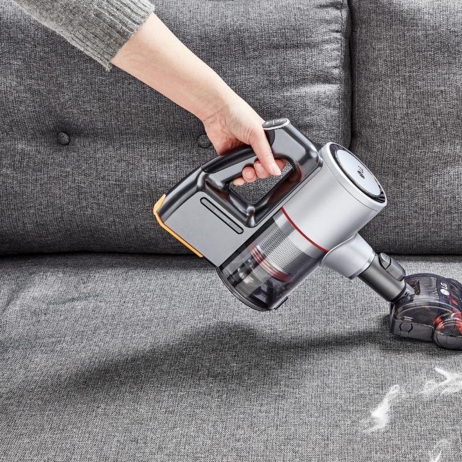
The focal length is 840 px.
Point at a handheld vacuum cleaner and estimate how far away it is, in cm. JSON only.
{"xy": [304, 233], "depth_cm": 96.9}
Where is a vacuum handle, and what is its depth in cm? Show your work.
Location: (247, 157)
Edge pixels: (222, 197), (309, 141)
Apparent span = sqrt((309 - 222)^2 + (197 - 141)^2) = 103 px
Actual span: about 12.2 cm
Distance from the camera = focal length * actual span / apparent span = 840 * 12.2 / 103 = 99.5 cm
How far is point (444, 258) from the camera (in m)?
1.249
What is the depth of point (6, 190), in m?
1.185
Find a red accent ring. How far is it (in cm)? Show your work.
Location: (302, 232)
Edge pixels: (281, 211), (326, 253)
Apparent span = sqrt((326 - 281)^2 + (253 - 211)^2) = 62 px
Actual span: about 7.2 cm
Distance from the camera = focal length * actual span / apparent span = 840 * 7.2 / 62 = 97.5 cm
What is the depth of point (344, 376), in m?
0.985
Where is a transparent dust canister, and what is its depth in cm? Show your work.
Location: (270, 265)
Edge pixels: (233, 293), (304, 236)
Apparent span = sqrt((304 - 233)^2 + (293 - 236)^2) = 91 px
Actual span: about 10.7 cm
Distance from the camera = focal length * actual span / apparent span = 840 * 10.7 / 91 = 98.8 cm
